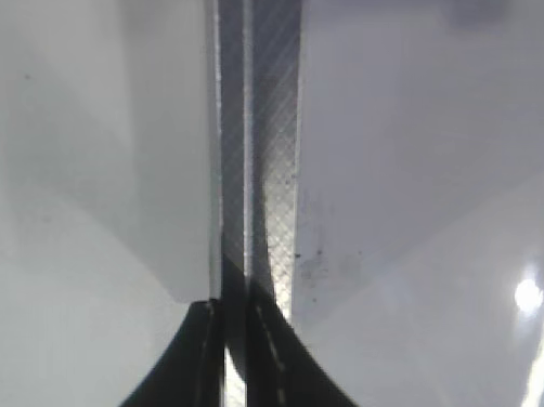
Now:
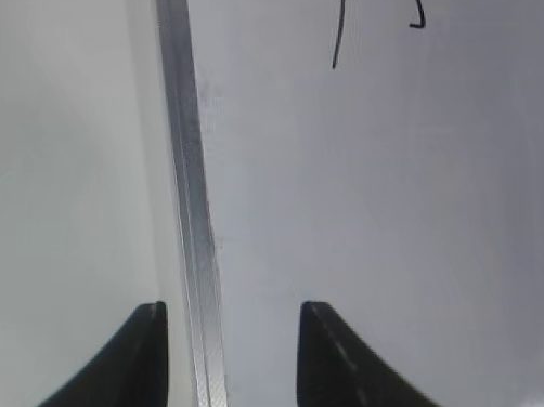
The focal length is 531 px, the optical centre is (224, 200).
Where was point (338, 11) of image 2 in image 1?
out of view
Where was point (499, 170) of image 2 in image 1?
out of view
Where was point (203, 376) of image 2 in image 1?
out of view
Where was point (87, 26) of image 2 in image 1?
[51, 92]
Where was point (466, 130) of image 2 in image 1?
out of view
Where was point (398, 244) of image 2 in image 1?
out of view
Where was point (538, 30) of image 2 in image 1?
out of view
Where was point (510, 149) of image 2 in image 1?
out of view
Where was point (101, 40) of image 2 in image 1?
[91, 130]
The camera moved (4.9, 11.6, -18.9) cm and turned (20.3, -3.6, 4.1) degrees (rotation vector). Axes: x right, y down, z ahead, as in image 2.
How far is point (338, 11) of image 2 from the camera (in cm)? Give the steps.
Match in image 1: out of view, so can't triangulate
Estimated depth ≈ 31.3 cm
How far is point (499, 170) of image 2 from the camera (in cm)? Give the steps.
Match in image 1: out of view, so can't triangulate
Estimated depth ≈ 33.5 cm
